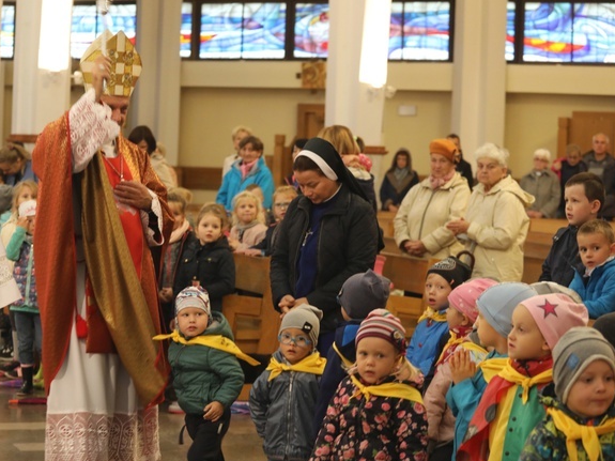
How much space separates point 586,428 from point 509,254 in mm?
4660

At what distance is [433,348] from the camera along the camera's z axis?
5338mm

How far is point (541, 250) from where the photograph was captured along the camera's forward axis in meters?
12.6

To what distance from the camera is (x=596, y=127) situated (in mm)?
19763

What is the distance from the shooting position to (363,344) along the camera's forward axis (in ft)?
15.0

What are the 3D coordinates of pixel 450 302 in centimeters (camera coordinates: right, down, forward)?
(58, 29, 504)

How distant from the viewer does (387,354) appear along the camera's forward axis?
179 inches

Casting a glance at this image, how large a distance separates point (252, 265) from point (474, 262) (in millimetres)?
1716

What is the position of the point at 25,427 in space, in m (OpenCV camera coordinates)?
(-1.74, 1.21, 7.55)

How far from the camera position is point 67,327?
5790 mm

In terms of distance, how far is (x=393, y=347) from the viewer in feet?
15.0

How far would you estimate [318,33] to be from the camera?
21.0 m

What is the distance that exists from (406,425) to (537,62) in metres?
16.6

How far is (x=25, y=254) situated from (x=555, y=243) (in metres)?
4.30

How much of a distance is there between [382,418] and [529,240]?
31.1ft

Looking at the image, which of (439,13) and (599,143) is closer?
(599,143)

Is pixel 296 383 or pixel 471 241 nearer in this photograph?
pixel 296 383

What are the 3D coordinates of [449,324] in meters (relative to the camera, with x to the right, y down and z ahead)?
(0.59, 0.39, 5.12)

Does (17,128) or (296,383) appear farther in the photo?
(17,128)

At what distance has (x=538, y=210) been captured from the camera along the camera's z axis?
1675cm

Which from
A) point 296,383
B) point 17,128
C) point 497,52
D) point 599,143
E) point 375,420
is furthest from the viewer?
point 497,52

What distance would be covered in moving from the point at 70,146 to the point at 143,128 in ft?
16.7

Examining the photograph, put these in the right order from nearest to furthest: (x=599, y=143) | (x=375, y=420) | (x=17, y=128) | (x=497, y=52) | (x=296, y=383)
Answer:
(x=375, y=420)
(x=296, y=383)
(x=17, y=128)
(x=599, y=143)
(x=497, y=52)
